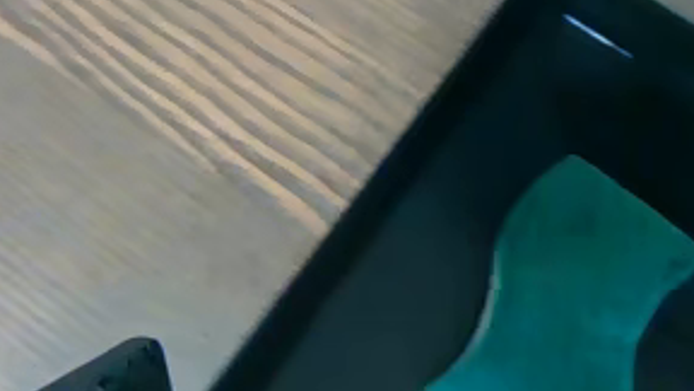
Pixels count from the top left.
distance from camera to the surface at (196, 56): 14 in
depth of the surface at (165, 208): 13 in
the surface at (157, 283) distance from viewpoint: 13 in
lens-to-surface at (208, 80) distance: 14 in
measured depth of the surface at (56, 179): 13 in
